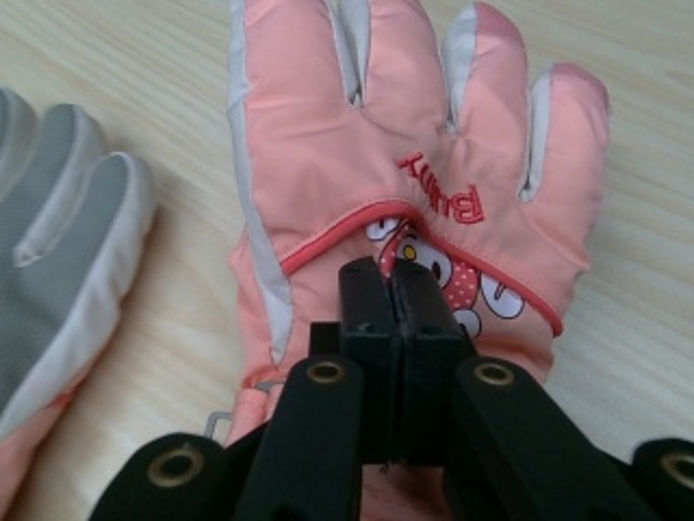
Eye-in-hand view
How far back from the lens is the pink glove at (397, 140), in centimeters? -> 10.9
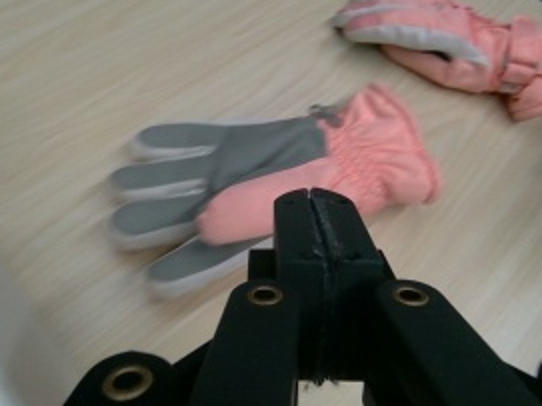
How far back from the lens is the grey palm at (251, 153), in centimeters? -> 27.7
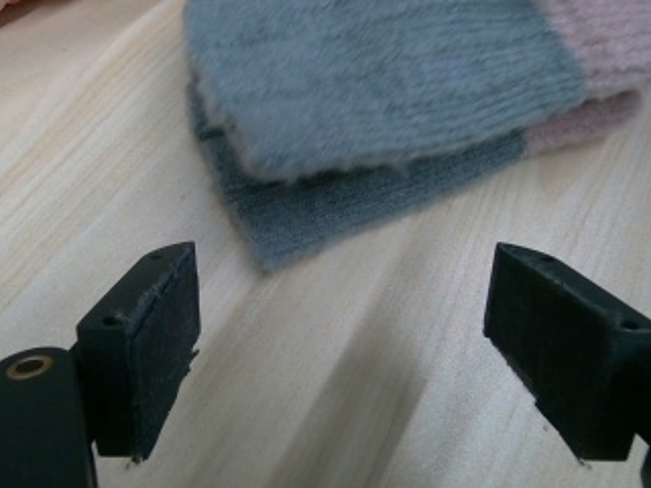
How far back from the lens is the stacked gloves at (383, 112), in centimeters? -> 10.8
